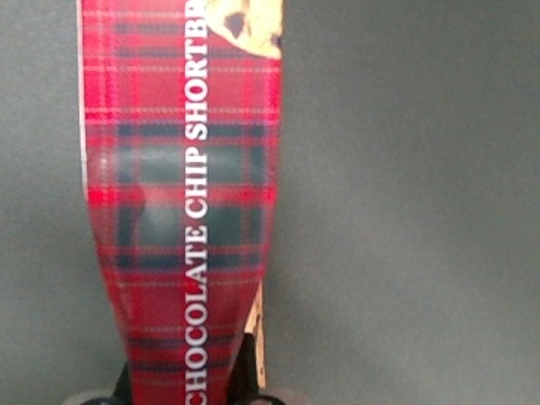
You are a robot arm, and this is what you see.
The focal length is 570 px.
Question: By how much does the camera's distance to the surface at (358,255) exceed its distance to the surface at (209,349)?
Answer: 104 millimetres, approximately.

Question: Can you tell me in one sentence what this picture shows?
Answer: A red tartan package labelled as chocolate chip shortbread stands upright between dark gripper fingers against a plain grey background.

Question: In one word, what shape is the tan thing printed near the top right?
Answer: Round

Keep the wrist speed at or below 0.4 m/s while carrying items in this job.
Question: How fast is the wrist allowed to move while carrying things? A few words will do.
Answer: At most 0.4 m/s

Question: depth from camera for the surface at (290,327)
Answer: Close to 214 millimetres.

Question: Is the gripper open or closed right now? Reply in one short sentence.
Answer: It looks closed around the bottom end of the red package.

